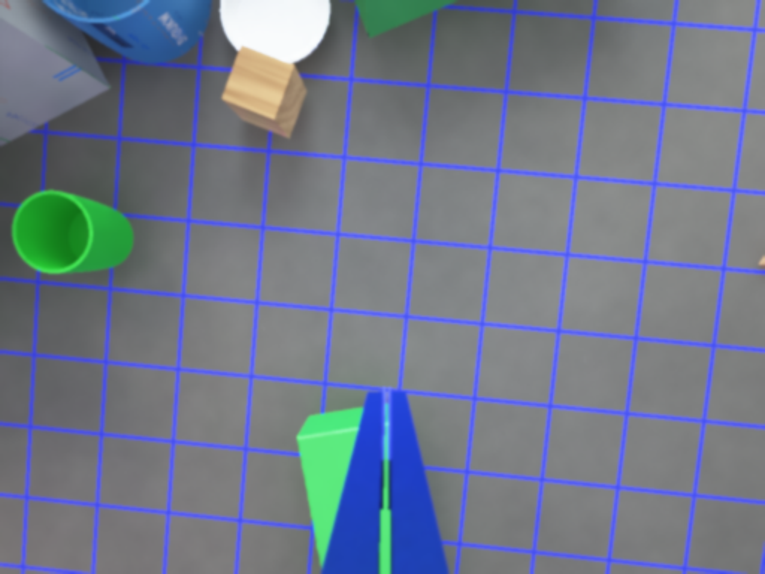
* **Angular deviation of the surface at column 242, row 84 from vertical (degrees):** 90
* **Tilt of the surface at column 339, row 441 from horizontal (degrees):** 0
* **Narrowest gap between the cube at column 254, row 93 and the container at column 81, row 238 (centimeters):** 7.7
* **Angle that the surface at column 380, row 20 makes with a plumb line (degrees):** 0
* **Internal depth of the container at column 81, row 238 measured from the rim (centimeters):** 2.7
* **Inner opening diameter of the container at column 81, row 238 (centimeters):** 3.4
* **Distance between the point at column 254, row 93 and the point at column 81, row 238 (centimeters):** 11.8
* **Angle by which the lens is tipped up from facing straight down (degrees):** 3
